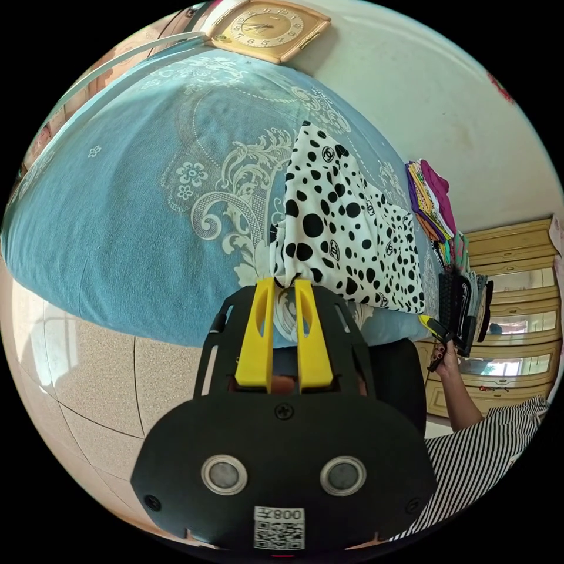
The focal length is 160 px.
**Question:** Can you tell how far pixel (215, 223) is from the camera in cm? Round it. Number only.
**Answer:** 18

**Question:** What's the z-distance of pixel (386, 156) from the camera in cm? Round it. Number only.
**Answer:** 54

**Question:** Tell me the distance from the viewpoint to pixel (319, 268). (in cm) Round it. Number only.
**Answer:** 22

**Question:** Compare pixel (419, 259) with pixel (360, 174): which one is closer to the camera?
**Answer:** pixel (360, 174)

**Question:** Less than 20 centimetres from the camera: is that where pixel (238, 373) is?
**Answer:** Yep.

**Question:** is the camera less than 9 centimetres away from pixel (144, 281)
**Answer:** Nope.

